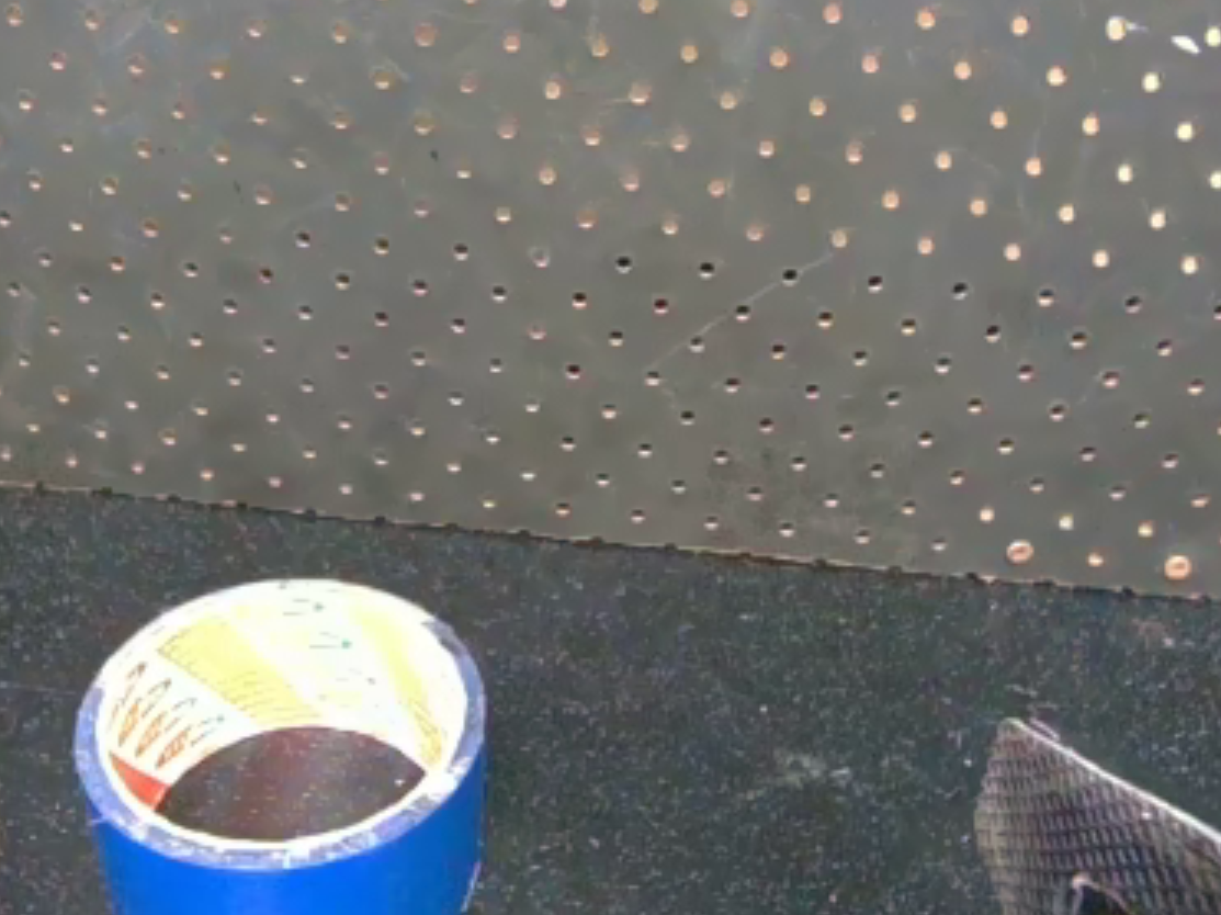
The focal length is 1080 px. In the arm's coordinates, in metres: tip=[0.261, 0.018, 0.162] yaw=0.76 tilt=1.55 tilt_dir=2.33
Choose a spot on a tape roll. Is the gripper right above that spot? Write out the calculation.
Tape roll: pixel (291, 778)
Going straight down, the gripper lands: below the image
Offset right in the image ~ -0.048 m
Offset up in the image ~ 0.124 m
Image right, in the arm's axes = (cos(yaw), sin(yaw)) = (cos(0.76), sin(0.76)) = (0.725, 0.689)
Image up, in the arm's axes = (-sin(yaw), cos(yaw)) = (-0.689, 0.725)
Move = offset right * image right + offset up * image up = -0.048 * (0.725, 0.689) + 0.124 * (-0.689, 0.725) = (-0.120, 0.057) m
Goal = tip + move = (0.261, 0.018) + (-0.120, 0.057) = (0.141, 0.075) m
Distance to move = sqrt((-0.120)**2 + 0.057**2) = 0.133 m
Lined up (within 0.02 m)? 0.133 >= 0.02, so no
